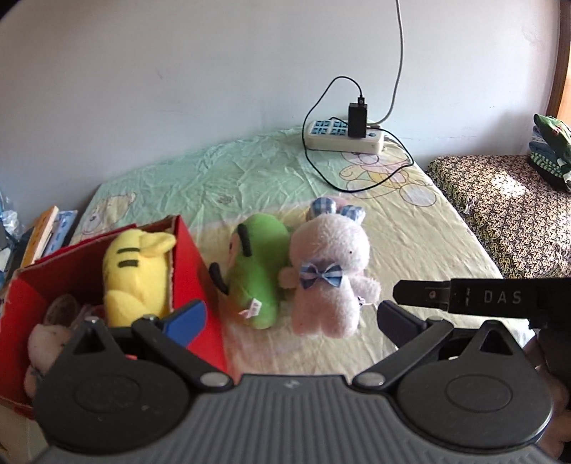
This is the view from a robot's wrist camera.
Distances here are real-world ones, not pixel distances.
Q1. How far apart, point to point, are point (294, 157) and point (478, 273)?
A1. Estimated: 40.6 cm.

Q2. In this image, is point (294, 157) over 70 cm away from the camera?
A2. no

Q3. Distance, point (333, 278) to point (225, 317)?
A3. The distance is about 14.8 cm.

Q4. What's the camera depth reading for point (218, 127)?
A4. The camera is 59.6 cm from point (218, 127).

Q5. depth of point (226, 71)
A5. The camera is 49.9 cm from point (226, 71).

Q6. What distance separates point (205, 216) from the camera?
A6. 43.8 cm from the camera.

